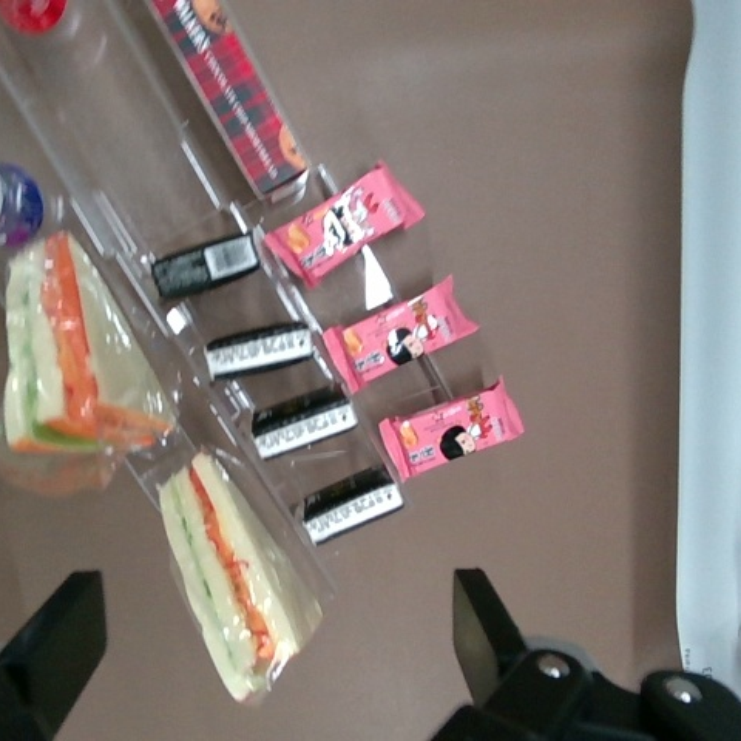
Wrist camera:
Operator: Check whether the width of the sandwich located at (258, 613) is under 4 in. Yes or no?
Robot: yes
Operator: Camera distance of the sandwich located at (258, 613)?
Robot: around 13.3 in
